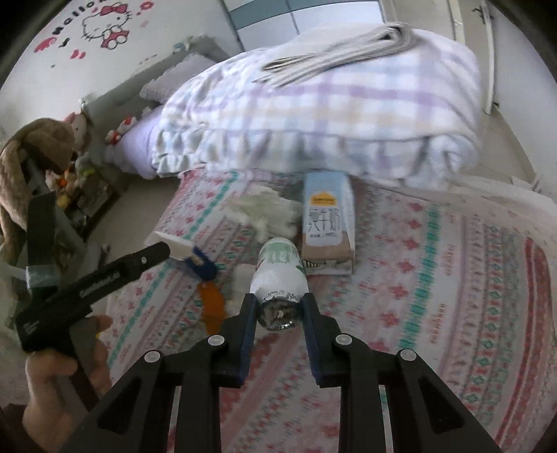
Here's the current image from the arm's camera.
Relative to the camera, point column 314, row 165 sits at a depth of twenty-five centimetres.
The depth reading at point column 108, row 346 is twenty-three centimetres.
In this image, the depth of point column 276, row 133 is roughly twenty-four centimetres.
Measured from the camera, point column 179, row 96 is thirty-seven centimetres away.
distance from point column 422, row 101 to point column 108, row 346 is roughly fifty centimetres
